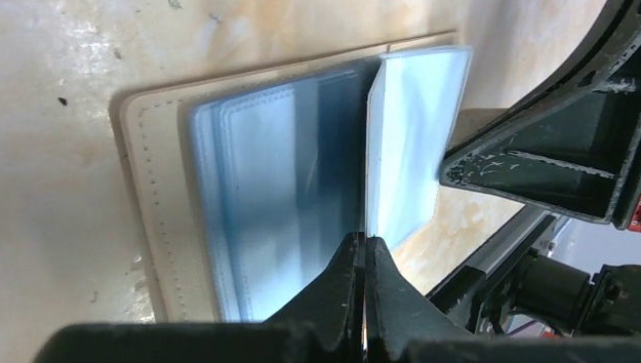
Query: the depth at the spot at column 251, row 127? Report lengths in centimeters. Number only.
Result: 13.2
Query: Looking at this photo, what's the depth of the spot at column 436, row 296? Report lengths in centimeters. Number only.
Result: 31.8
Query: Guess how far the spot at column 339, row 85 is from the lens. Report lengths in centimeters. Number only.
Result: 15.4
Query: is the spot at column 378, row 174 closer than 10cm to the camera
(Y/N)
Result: N
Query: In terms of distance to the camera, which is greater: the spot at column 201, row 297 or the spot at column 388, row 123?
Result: spot at column 388, row 123
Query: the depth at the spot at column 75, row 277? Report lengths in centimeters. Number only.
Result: 11.0
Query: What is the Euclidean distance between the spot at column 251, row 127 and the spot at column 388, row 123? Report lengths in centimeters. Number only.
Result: 6.7
